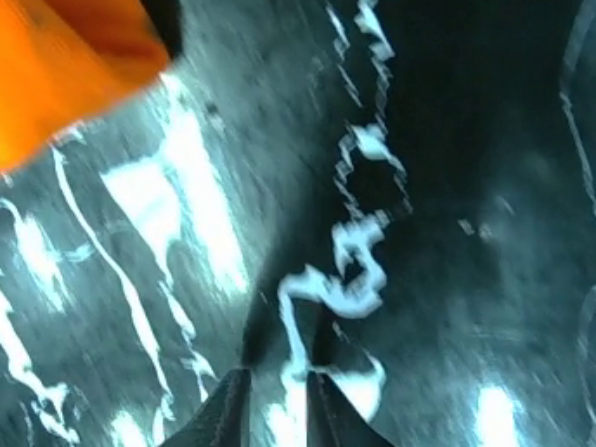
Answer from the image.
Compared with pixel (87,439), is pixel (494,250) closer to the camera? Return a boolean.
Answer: True
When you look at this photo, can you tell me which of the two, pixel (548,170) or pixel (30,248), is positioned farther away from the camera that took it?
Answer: Pixel (30,248)
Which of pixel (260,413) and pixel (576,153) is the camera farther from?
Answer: Pixel (260,413)
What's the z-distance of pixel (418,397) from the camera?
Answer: 15cm
